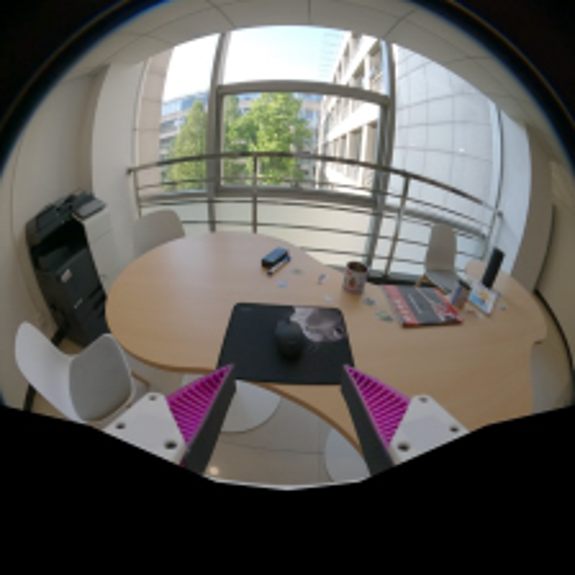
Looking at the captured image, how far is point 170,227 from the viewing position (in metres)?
1.277

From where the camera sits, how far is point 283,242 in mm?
1004

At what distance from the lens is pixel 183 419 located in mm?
83

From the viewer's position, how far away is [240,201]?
1.865 m

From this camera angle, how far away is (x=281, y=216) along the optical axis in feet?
6.340

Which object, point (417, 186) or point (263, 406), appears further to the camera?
point (417, 186)

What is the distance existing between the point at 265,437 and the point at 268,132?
217.0cm

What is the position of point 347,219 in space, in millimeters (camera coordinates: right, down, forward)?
(540, -607, 1919)

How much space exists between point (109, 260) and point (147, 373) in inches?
33.27

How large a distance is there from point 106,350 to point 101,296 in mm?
634

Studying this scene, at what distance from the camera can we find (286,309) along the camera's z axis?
617mm

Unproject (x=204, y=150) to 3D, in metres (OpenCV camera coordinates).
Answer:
(-0.767, -1.249, 1.671)

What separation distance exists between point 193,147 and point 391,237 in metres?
2.033

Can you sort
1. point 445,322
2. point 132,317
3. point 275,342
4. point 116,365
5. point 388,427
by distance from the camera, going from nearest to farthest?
1. point 388,427
2. point 275,342
3. point 132,317
4. point 445,322
5. point 116,365

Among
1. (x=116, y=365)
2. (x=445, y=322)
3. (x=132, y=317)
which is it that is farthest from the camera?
(x=116, y=365)

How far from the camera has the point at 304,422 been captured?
40.14 inches

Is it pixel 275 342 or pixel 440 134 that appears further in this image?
pixel 440 134

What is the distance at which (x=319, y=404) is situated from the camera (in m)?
0.387

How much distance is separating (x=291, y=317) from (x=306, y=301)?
0.281 feet

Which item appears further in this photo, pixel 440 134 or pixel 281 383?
pixel 440 134

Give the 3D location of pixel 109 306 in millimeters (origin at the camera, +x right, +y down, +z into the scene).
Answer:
(-588, 66, 558)

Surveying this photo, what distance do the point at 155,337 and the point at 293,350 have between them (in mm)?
349

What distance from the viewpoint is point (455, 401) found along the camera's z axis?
35.3 cm
